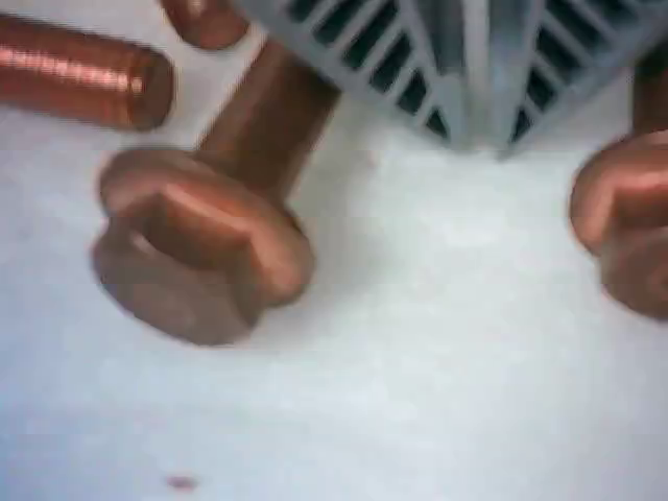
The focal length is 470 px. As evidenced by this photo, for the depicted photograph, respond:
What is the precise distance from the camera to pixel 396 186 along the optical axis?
11.1cm

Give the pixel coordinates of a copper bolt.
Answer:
(198,245)

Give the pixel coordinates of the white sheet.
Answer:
[418,397]

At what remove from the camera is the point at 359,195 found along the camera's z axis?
11.1 cm
